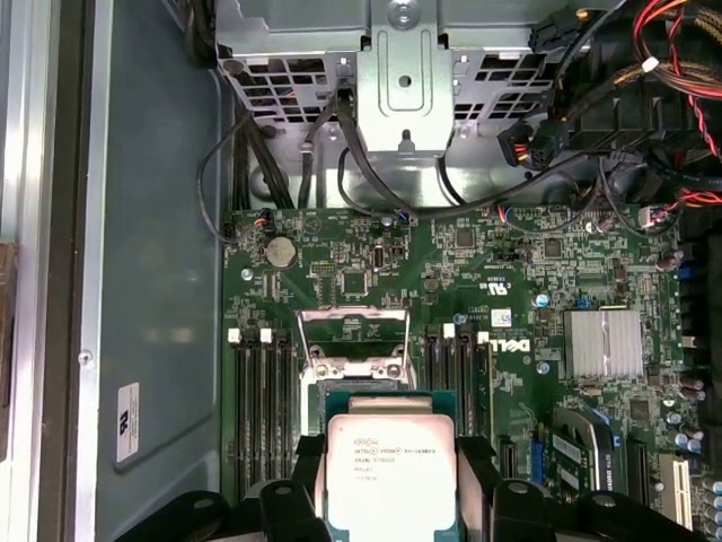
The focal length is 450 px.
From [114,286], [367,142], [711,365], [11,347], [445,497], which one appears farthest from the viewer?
[11,347]

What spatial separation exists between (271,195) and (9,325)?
8.01 inches

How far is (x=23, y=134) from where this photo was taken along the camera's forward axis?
31.8 cm

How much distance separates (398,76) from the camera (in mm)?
223

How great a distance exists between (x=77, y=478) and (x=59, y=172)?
10.4 centimetres

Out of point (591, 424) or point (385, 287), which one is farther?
point (385, 287)

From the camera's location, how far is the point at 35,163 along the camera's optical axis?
31.6cm

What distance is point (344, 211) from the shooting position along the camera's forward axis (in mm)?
302

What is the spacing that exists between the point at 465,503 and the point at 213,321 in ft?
0.676

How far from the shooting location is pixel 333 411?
147mm

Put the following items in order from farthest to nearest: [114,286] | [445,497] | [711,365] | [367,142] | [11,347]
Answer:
[11,347]
[711,365]
[367,142]
[114,286]
[445,497]

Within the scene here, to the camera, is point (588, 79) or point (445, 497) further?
point (588, 79)

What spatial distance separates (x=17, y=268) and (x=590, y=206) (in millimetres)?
398

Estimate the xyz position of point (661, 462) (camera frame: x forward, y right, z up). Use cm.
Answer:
(28.2, 19.2, -11.9)

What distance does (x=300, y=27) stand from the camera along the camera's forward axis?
227mm

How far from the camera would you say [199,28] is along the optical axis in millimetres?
233

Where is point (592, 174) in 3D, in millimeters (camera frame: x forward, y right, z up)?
(301, 158, 69)

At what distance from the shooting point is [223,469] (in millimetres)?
290

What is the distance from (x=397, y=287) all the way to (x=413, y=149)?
0.337 ft

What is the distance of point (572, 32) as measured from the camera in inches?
8.38

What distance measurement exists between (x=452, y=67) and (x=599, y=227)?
150 millimetres

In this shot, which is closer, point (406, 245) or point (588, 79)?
point (588, 79)

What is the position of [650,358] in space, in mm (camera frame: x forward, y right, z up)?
(288, 189, -53)
